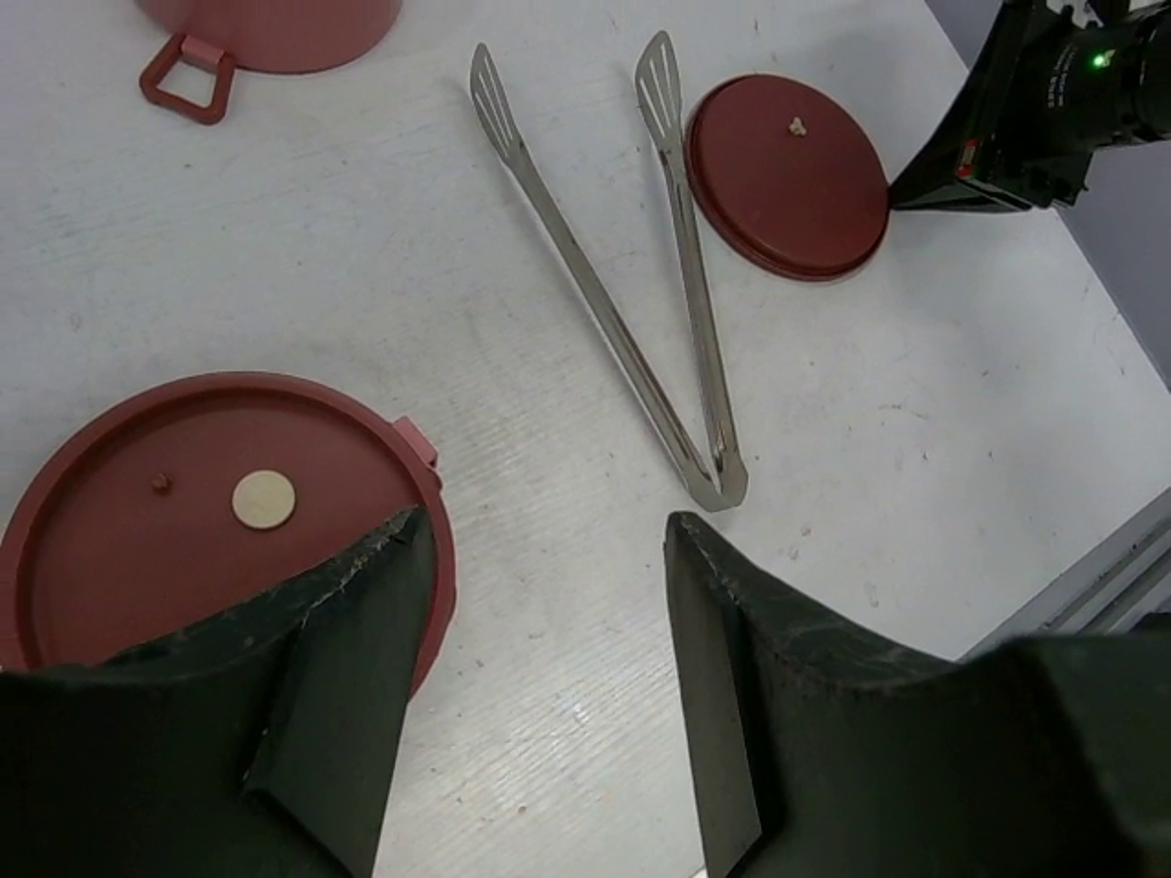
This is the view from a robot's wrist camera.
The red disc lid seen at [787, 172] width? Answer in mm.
139 mm
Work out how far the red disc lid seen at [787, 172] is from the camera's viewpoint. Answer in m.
0.438 m
